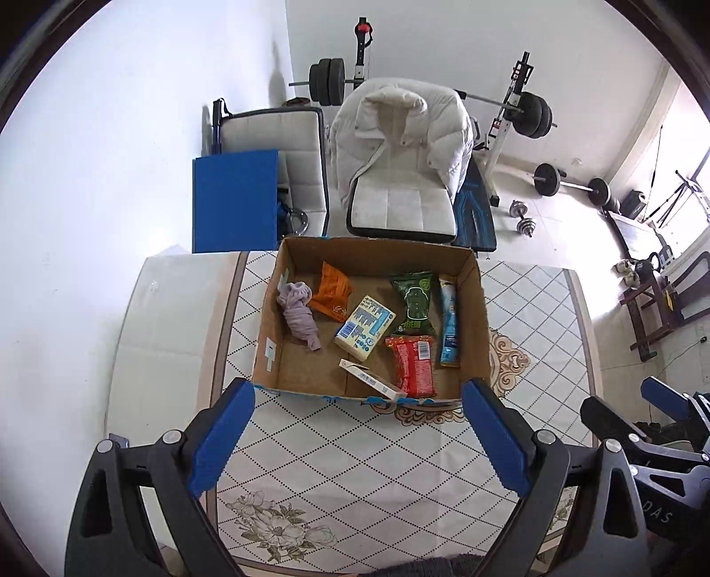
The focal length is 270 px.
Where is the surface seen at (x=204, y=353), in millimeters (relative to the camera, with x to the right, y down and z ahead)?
(-306, 104, 471)

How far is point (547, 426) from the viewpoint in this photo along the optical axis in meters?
0.41

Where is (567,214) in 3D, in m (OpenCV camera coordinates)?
(1.777, -0.738, 1.714)

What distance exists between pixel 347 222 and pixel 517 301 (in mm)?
702

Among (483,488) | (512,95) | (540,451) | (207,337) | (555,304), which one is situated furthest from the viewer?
(512,95)

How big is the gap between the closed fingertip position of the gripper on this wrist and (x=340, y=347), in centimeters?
35.1

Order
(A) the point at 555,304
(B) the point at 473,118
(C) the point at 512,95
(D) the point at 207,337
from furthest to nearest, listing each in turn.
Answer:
1. (B) the point at 473,118
2. (C) the point at 512,95
3. (A) the point at 555,304
4. (D) the point at 207,337

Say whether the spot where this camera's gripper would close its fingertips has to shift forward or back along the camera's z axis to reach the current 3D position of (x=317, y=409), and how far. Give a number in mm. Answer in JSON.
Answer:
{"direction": "forward", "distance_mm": 305}

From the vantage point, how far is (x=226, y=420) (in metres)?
0.08

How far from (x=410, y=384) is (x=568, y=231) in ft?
6.91

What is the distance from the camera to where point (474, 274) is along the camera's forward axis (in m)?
0.43

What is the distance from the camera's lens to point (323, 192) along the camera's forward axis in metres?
0.95

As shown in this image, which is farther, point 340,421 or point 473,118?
point 473,118

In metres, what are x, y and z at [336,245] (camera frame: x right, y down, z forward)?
(-0.038, -0.096, 0.458)

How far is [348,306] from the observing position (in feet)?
1.68

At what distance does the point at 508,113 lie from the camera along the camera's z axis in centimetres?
126.6

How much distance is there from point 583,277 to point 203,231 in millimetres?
2229

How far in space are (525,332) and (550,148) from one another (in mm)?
2291

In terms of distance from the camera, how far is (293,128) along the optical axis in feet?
2.45

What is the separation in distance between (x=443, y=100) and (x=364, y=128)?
0.36 m

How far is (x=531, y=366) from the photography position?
46.5 centimetres

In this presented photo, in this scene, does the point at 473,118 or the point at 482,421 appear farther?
the point at 473,118

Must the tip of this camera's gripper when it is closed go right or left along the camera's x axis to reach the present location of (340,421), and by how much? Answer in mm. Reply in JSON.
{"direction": "left", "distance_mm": 30}

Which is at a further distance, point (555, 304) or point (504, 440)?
point (555, 304)

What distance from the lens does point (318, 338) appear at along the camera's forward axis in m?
0.48

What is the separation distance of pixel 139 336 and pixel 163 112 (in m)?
0.63

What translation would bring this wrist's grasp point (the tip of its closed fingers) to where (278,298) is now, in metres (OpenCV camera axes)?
(-0.131, -0.039, 0.299)
